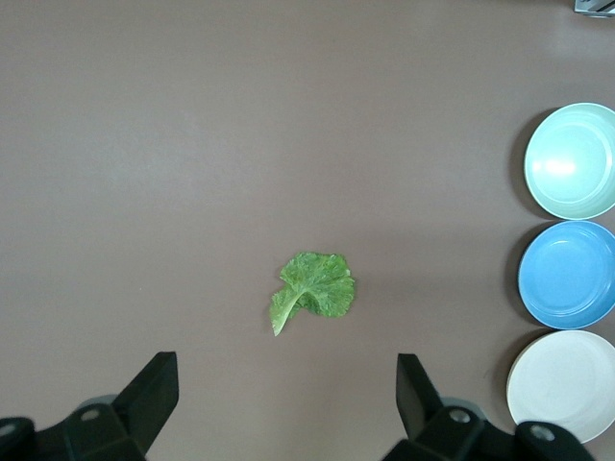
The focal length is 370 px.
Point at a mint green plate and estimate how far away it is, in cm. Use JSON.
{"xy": [571, 148], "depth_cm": 64.5}
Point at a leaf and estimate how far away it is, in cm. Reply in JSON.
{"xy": [319, 287], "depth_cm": 64.4}
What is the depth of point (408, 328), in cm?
67.9
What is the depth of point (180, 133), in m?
0.620
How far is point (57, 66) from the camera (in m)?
0.600
